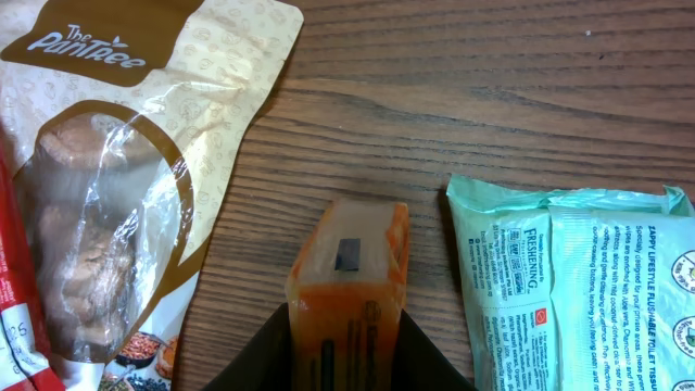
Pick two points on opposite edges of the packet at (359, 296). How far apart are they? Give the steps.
Actual span: about 2.6 cm
Endpoints: (286, 292), (405, 300)
Apparent span = sqrt((405 - 286)^2 + (300 - 292)^2) = 119 px
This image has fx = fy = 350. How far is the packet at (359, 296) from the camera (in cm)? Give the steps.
Depth = focal length * actual span / apparent span = 350 * 2.6 / 119 = 7.6 cm
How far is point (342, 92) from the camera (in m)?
0.153
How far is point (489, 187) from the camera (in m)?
0.123
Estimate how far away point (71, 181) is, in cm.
13.5
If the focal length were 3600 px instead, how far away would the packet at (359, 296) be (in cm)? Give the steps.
Depth = focal length * actual span / apparent span = 3600 * 2.6 / 119 = 78.7 cm
